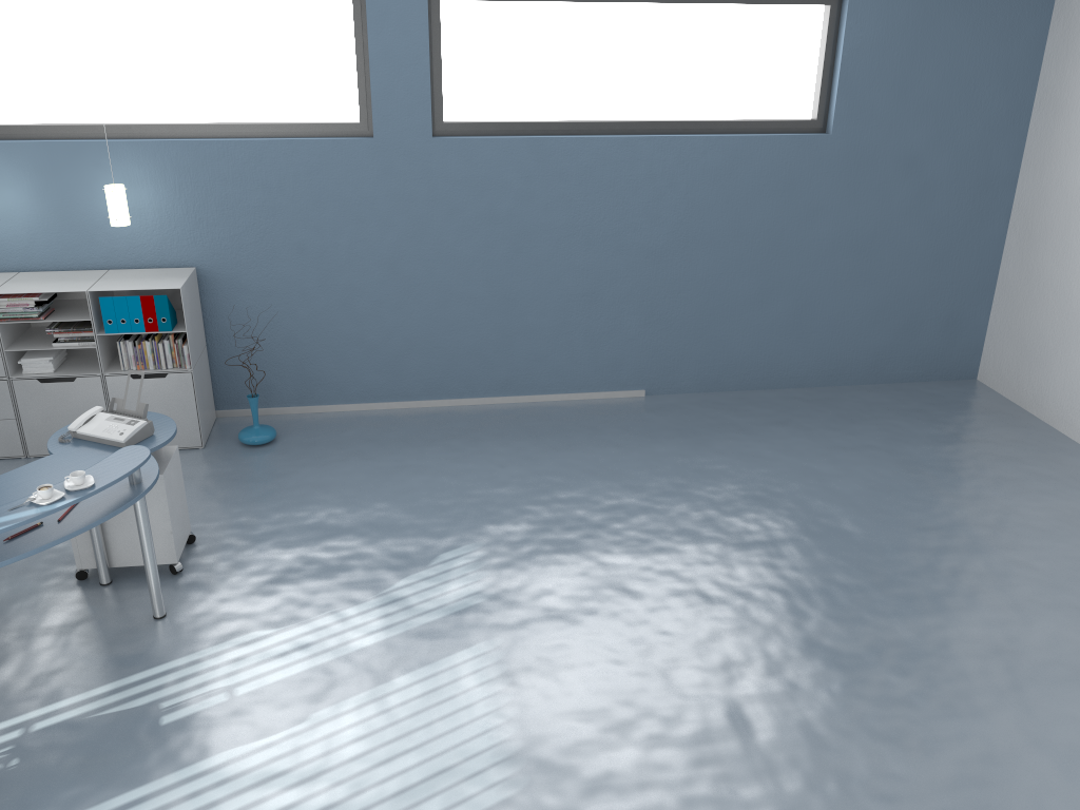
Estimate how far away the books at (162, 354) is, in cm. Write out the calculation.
Edges: (162, 335), (163, 370)
True span ≈ 23.3 cm
Span in pixels = √((163 - 162)² + (370 - 335)²) = 35 px
Focal length ≈ 940 px
Depth = focal length · true span / span in pixels = 940 · 23.3 / 35 = 625.8 cm
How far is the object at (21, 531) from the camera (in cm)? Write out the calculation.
Edges: (3, 541), (43, 522)
True span ≈ 18.5 cm
Span in pixels = √((43 - 3)² + (541 - 522)²) = 44 px
Depth = focal length · true span / span in pixels = 940 · 18.5 / 44 = 395.2 cm
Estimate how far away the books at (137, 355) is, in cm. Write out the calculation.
Edges: (138, 334), (138, 370)
True span ≈ 23.9 cm
Span in pixels = 370 - 334 = 36 px
Depth = focal length · true span / span in pixels = 940 · 23.9 / 36 = 624.1 cm
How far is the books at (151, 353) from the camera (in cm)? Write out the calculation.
Edges: (150, 336), (151, 370)
True span ≈ 23.2 cm
Span in pixels = √((151 - 150)² + (370 - 336)²) = 34 px
Depth = focal length · true span / span in pixels = 940 · 23.2 / 34 = 641.4 cm
